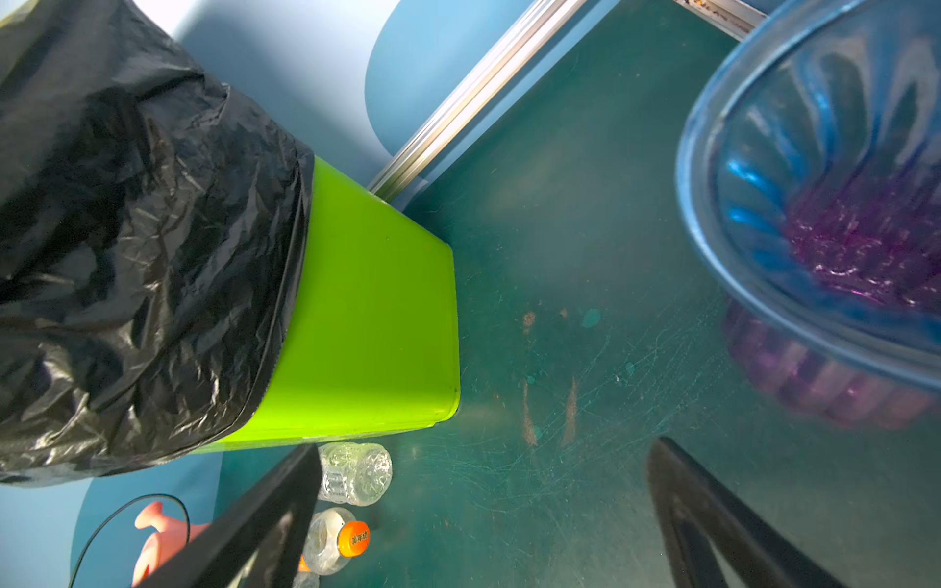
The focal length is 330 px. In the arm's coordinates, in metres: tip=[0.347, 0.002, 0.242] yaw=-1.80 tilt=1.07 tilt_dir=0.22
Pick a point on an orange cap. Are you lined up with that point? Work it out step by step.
Orange cap: at (356, 538)
Going straight down, the gripper lands at: (654, 444)
Error right in the image ~ -0.330 m
Error up in the image ~ -0.090 m
Image right, in the arm's axes = (cos(yaw), sin(yaw)) = (cos(-1.80), sin(-1.80)) = (-0.227, -0.974)
Image up, in the arm's axes = (-sin(yaw), cos(yaw)) = (0.974, -0.227)
Move = error right * image right + error up * image up = -0.330 * (-0.227, -0.974) + (-0.090) * (0.974, -0.227) = (-0.013, 0.342) m
Goal = tip + move = (0.347, 0.002) + (-0.013, 0.342) = (0.334, 0.344) m
Length of the move = sqrt((-0.013)**2 + 0.342**2) = 0.342 m
Lined up (within 0.02 m)? 0.342 >= 0.02, so no
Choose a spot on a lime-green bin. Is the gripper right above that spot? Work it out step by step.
Lime-green bin: at (376, 326)
Going straight down, the gripper lands at: (654, 444)
Error right in the image ~ -0.194 m
Error up in the image ~ 0.097 m
Image right, in the arm's axes = (cos(yaw), sin(yaw)) = (cos(-1.80), sin(-1.80)) = (-0.227, -0.974)
Image up, in the arm's axes = (-sin(yaw), cos(yaw)) = (0.974, -0.227)
Move = error right * image right + error up * image up = -0.194 * (-0.227, -0.974) + 0.097 * (0.974, -0.227) = (0.139, 0.167) m
Goal = tip + move = (0.347, 0.002) + (0.139, 0.167) = (0.486, 0.169) m
Length of the move = sqrt(0.139**2 + 0.167**2) = 0.217 m
Lined up (within 0.02 m)? 0.217 >= 0.02, so no
